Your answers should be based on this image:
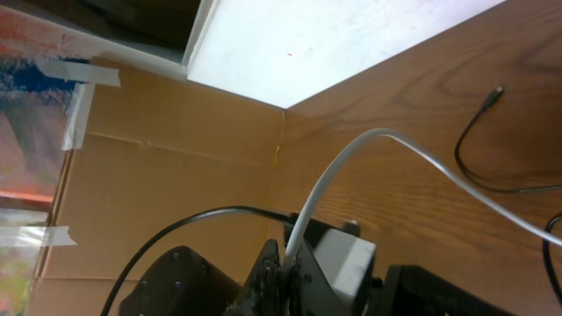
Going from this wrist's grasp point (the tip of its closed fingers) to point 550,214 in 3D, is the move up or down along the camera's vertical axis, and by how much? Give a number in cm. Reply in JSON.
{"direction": "down", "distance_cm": 2.9}

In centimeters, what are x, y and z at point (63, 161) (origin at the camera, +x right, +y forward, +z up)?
(-56.8, 74.6, -1.1)

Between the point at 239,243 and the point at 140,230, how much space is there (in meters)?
0.294

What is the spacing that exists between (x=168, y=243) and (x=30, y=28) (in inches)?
26.93

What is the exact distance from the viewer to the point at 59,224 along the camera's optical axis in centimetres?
72.7

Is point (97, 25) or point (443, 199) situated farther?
point (97, 25)

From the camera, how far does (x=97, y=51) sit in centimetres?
81.0

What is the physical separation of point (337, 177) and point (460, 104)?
306 mm

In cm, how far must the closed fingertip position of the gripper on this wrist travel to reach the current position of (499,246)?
37.8

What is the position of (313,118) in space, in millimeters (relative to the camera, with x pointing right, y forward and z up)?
(105, 844, 115)

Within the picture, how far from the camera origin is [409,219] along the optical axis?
0.470m

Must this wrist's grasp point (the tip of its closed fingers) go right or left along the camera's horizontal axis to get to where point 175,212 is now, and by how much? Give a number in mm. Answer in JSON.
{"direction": "left", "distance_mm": 304}

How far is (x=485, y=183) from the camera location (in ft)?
1.236

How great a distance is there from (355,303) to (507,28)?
0.465 m

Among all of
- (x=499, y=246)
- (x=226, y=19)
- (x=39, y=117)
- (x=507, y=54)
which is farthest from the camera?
(x=39, y=117)

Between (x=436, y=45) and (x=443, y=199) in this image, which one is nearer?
(x=443, y=199)

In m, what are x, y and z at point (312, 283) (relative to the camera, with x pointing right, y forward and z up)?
(0.007, 0.062, -0.028)

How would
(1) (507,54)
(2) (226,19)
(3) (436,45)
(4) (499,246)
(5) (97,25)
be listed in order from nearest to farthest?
(4) (499,246), (1) (507,54), (3) (436,45), (2) (226,19), (5) (97,25)

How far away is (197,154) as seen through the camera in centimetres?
88.4

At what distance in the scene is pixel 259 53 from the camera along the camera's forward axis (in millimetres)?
677

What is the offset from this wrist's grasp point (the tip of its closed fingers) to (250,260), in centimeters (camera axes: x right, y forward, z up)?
(-8.9, 81.9, -29.7)

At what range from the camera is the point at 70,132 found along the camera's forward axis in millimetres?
760

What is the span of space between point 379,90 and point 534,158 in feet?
1.044

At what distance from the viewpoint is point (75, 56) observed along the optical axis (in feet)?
2.578

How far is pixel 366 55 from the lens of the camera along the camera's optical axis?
604mm

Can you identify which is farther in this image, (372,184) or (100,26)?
(100,26)

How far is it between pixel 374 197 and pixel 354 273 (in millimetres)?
462
